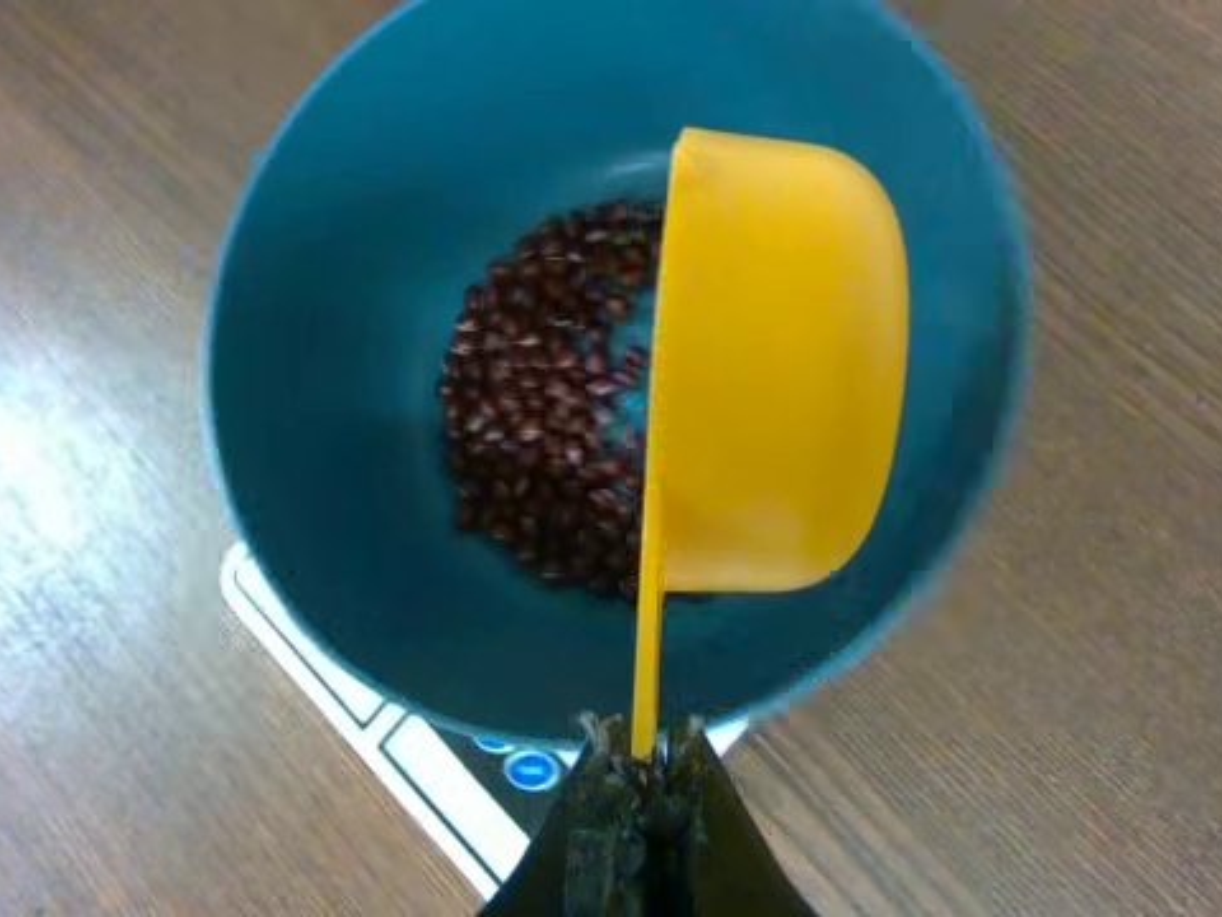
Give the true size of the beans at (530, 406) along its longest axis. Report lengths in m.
about 0.101 metres
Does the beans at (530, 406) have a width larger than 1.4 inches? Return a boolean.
true
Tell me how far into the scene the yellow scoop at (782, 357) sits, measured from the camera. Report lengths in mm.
about 99 millimetres
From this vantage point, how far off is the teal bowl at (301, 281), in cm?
about 19.7 centimetres
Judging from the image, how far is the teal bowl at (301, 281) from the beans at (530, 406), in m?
about 0.064 metres
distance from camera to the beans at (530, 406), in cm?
about 22.4 centimetres
